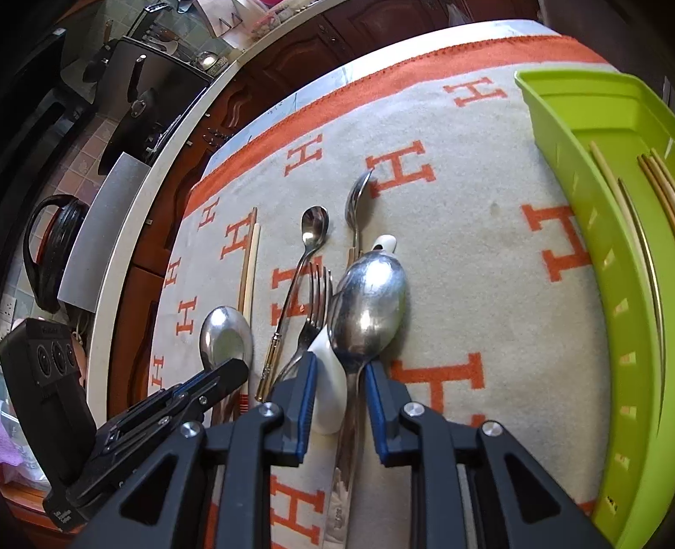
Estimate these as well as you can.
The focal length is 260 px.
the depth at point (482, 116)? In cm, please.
14.5 cm

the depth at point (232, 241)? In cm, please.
25.7 cm

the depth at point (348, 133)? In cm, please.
21.7 cm

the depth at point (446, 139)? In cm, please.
15.5 cm

